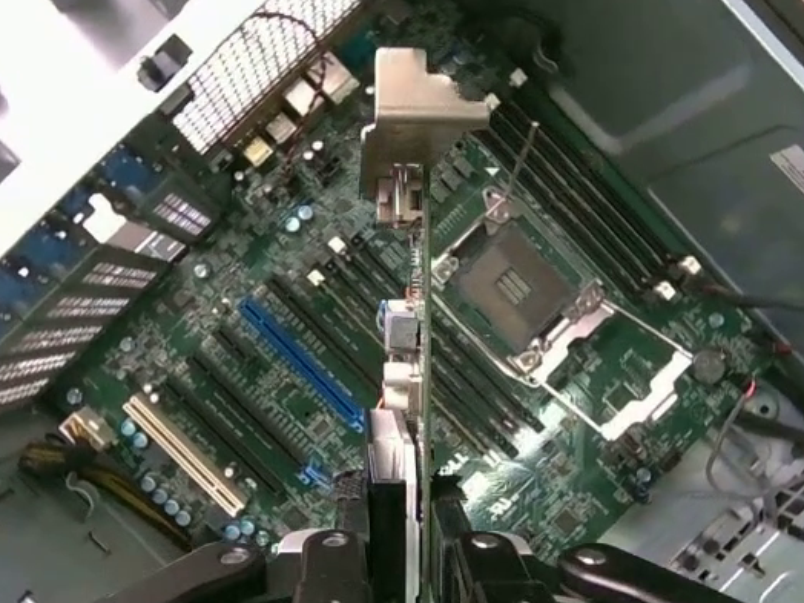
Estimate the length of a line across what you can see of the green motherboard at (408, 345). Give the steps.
Actual span ~ 29.1 cm
Opposite edges: (234, 187), (607, 526)
Apparent span = sqrt((607 - 234)**2 + (526 - 187)**2) = 504 px
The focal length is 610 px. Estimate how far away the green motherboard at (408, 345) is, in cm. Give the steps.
Depth = focal length * actual span / apparent span = 610 * 29.1 / 504 = 35.2 cm
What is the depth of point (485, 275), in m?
0.344
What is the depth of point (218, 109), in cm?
27.1
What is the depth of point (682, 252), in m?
0.347
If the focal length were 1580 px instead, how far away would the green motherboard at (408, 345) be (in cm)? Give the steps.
Depth = focal length * actual span / apparent span = 1580 * 29.1 / 504 = 91.2 cm
